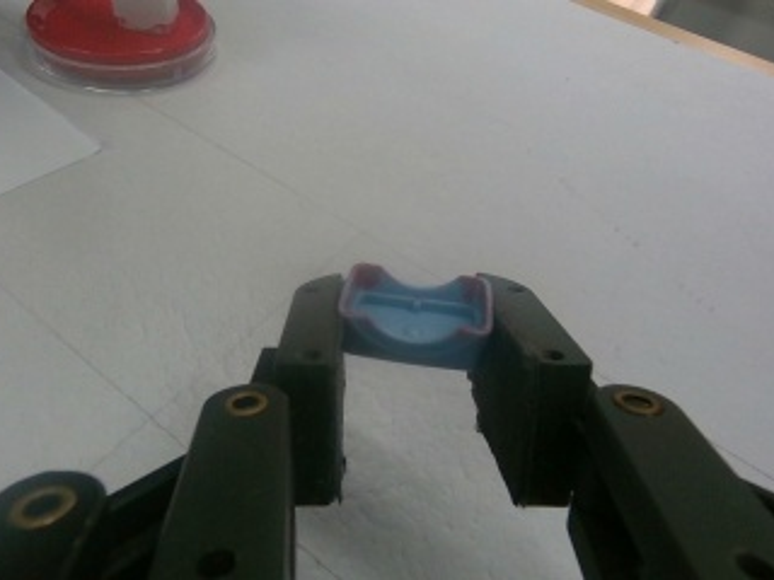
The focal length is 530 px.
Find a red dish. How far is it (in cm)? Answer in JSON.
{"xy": [117, 39], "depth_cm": 21.8}
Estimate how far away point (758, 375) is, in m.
0.17
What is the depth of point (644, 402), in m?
0.07
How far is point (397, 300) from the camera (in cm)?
8.2
